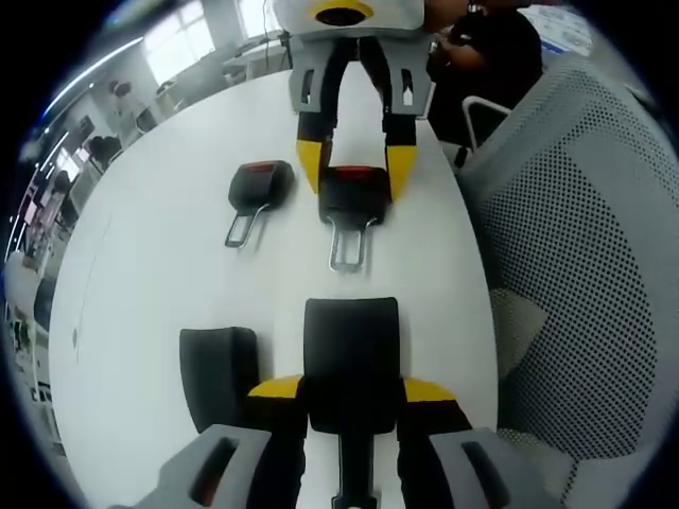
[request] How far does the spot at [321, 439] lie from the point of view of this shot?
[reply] ~111 millimetres
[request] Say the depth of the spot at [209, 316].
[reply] ~146 millimetres
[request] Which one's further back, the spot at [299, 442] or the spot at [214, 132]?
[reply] the spot at [214, 132]
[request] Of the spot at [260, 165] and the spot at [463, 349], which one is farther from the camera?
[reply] the spot at [260, 165]
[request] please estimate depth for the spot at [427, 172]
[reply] ~190 millimetres
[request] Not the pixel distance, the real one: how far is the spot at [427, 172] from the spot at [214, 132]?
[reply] ~325 millimetres
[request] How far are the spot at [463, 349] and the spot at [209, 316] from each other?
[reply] ~183 millimetres
